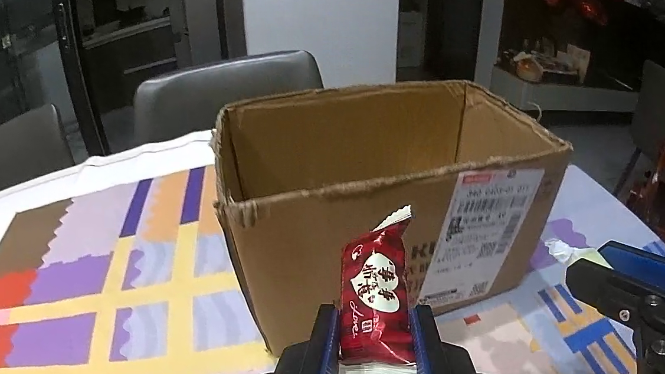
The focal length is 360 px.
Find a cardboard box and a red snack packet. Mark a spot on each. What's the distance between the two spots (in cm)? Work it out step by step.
Cardboard box: pixel (311, 167), depth ≈ 33.2 cm
Red snack packet: pixel (376, 329), depth ≈ 10.8 cm
Offset across the image ≈ 10.3 cm
Depth offset = 33.2 - 10.8 = 22.4 cm
Distance = sqrt(offset across the image^2 + depth offset^2) = sqrt(10.3^2 + 22.4^2) = 24.7 cm
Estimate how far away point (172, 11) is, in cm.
116.7
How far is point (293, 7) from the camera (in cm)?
113.4
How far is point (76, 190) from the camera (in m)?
0.456
